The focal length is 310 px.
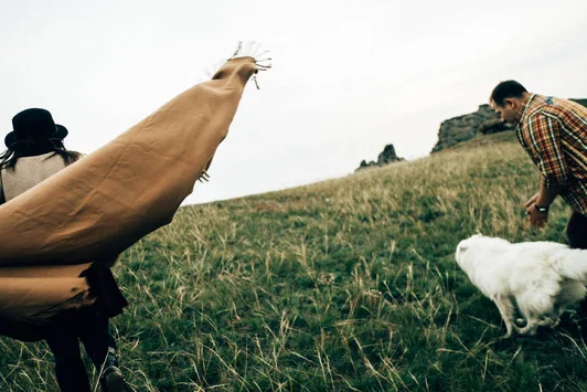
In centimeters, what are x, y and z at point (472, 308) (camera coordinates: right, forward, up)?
(192, 341, -121)

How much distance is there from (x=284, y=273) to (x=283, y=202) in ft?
17.2

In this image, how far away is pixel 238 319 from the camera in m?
3.51

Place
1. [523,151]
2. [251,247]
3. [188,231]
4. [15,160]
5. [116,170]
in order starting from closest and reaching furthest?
1. [116,170]
2. [15,160]
3. [251,247]
4. [188,231]
5. [523,151]

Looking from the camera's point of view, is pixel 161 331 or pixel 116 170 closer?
pixel 116 170

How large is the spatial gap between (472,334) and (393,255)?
1912mm

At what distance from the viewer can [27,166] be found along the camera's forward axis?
6.79ft

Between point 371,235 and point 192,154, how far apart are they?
14.8 ft

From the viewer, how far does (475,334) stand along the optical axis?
3.01 m

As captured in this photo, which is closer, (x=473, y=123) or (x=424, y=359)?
(x=424, y=359)

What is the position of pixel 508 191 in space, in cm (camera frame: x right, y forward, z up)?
(461, 690, 9)

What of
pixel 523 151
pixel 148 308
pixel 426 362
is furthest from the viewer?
pixel 523 151

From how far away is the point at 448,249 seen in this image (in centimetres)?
489

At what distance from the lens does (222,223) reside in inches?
289

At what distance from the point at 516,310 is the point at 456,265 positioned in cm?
91

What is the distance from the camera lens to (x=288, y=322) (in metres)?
3.36

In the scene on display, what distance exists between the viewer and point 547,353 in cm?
269

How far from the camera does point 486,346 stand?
2.73 meters

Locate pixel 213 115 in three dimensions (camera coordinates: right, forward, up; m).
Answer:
(-0.53, 2.02, 0.53)

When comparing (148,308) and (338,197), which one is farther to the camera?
(338,197)

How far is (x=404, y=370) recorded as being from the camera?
8.49 ft

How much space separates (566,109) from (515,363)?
2075 millimetres

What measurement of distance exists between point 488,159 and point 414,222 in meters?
6.72
